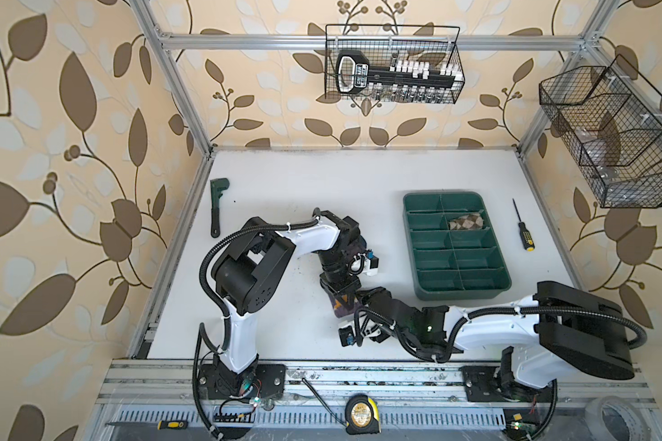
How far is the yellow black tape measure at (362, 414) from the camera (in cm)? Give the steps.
Opposite edges: (345, 415), (379, 412)
Actual size ≈ 7.1 cm
Size in the image = sqrt((379 - 345)^2 + (415 - 412)^2) = 34 px
Focal length ≈ 330 px
Distance = focal length * actual size / size in the image = 330 * 7.1 / 34 = 68.9 cm
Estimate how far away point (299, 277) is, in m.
0.926
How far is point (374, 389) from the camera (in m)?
0.746
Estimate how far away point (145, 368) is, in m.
0.780
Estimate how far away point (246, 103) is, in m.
1.110
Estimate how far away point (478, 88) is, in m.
1.058
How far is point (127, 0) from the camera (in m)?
0.836
